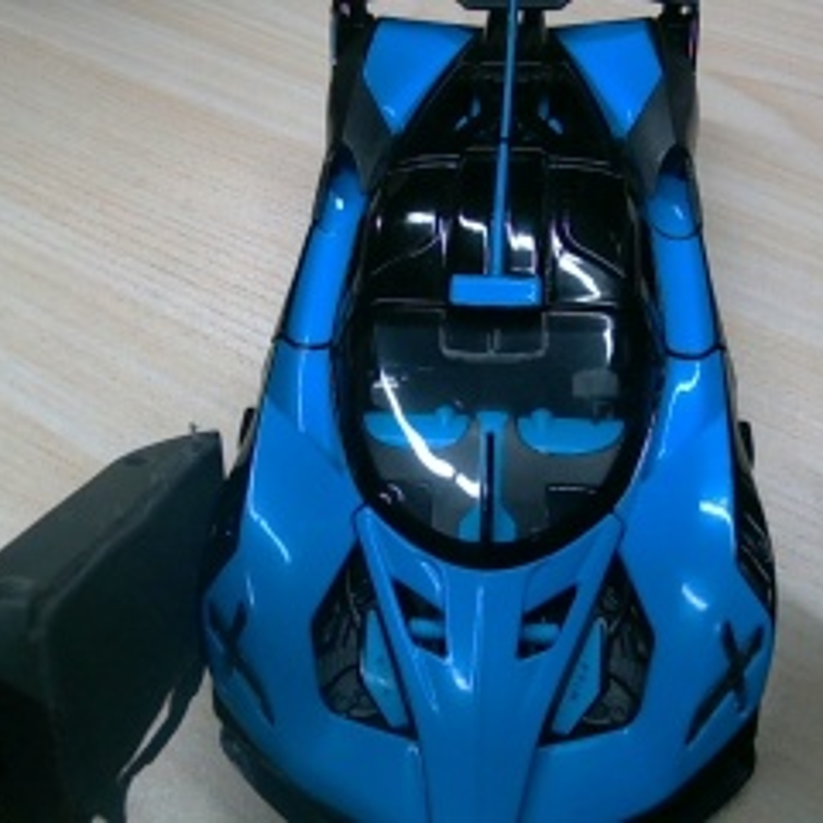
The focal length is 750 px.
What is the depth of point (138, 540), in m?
0.067
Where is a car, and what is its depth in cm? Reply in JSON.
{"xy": [492, 601], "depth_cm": 8.5}
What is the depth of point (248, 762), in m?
0.084
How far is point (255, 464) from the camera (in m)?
0.089
